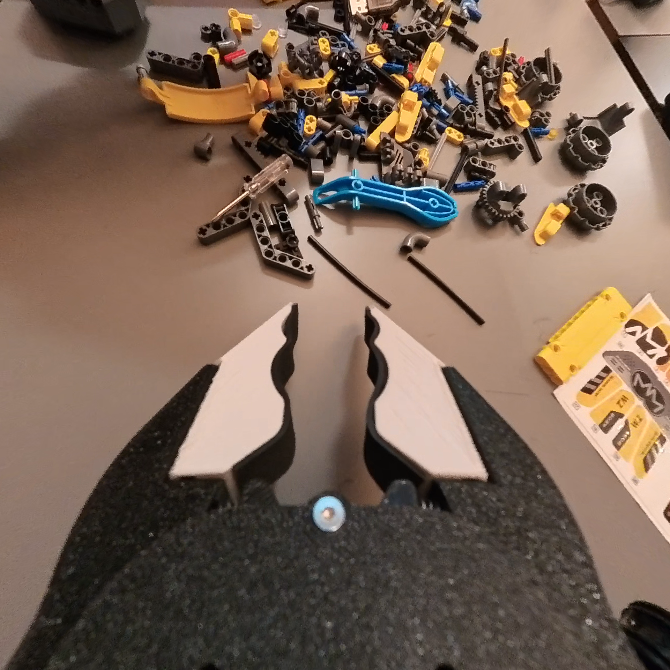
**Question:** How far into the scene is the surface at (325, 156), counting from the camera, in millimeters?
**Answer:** 184 millimeters.

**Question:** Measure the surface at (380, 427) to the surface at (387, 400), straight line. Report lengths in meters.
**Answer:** 0.010 meters or so.

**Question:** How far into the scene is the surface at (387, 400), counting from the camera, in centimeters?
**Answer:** It's roughly 8.1 centimeters from the lens.

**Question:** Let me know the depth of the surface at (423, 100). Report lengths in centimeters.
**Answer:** Its depth is about 21.0 centimeters.

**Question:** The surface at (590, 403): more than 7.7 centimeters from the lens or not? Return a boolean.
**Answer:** true

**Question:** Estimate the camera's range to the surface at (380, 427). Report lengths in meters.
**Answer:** Estimated at 0.073 meters.

